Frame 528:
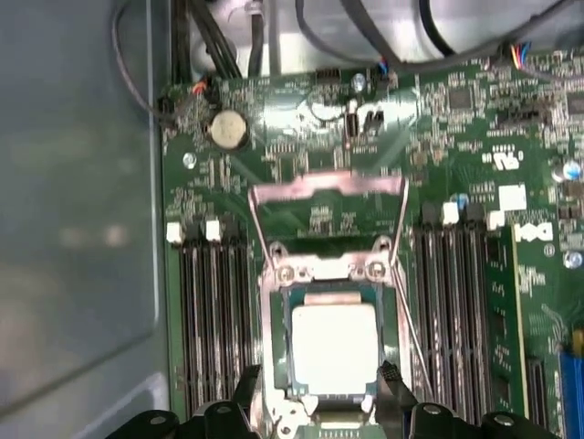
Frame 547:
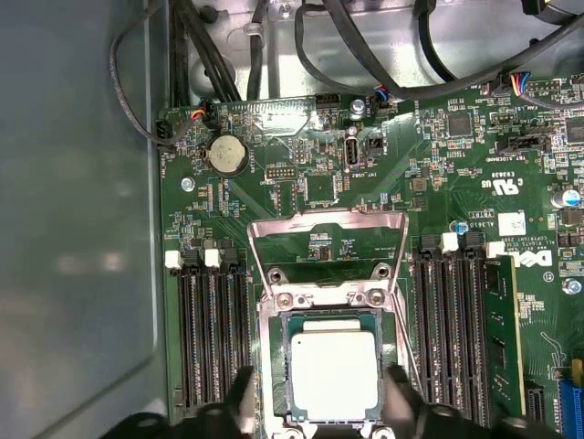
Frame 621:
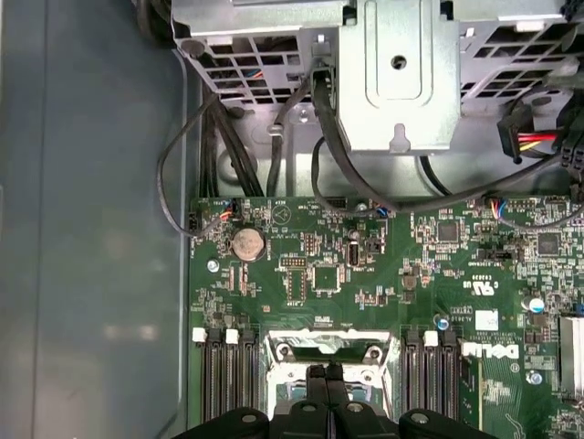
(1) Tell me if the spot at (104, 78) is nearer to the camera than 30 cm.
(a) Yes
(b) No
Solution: (a) Yes
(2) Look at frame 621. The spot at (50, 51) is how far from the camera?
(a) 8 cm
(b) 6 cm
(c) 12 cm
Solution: (c) 12 cm
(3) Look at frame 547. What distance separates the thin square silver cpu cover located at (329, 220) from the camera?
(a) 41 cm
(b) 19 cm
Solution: (b) 19 cm
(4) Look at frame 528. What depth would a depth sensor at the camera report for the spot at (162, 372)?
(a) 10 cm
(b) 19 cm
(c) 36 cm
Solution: (b) 19 cm
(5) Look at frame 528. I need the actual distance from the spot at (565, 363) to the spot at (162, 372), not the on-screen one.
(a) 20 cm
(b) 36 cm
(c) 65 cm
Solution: (a) 20 cm
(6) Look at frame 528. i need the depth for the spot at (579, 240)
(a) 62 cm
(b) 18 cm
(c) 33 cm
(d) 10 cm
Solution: (b) 18 cm
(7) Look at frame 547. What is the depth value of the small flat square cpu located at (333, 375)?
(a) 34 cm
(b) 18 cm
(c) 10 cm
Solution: (b) 18 cm
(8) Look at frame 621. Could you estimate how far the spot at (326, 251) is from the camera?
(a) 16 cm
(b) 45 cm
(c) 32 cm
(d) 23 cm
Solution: (d) 23 cm
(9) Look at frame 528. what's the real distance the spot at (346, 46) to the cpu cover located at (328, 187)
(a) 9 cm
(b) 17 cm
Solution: (a) 9 cm
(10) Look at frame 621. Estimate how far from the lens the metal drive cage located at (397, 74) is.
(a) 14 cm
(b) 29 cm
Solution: (a) 14 cm
